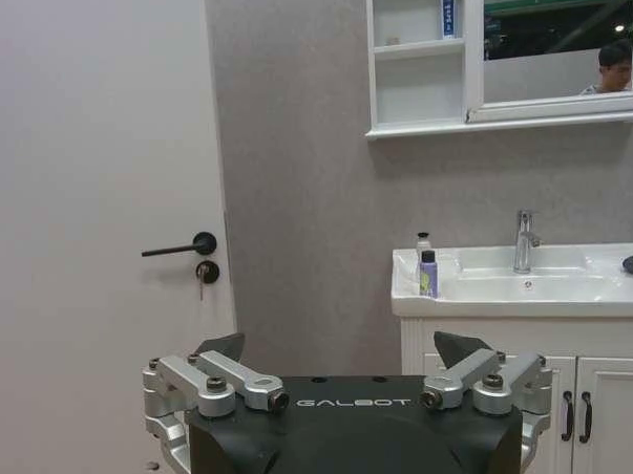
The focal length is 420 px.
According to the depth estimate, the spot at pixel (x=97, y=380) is 975 mm from the camera.
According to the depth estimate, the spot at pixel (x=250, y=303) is 1540 mm from the camera.
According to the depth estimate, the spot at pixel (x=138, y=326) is 952 mm from the camera.
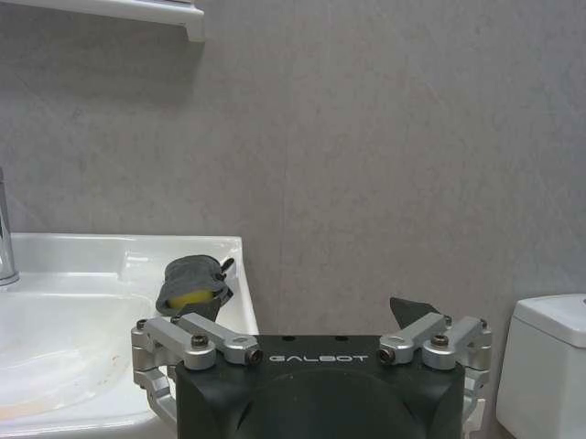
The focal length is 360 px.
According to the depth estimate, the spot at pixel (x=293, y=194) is 743 mm from the camera.
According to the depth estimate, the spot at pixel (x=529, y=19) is 775 mm from the camera.
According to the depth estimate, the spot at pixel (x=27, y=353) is 544 mm from the camera.
